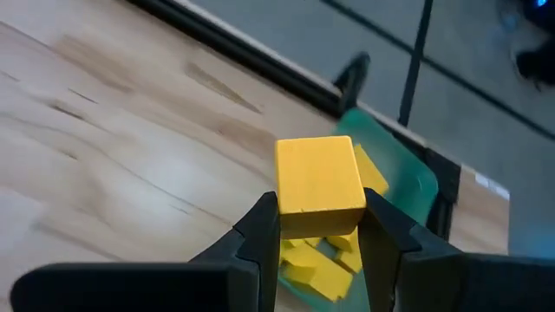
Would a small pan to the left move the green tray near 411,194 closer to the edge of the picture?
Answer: yes
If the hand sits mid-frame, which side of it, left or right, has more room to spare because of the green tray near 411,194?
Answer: left
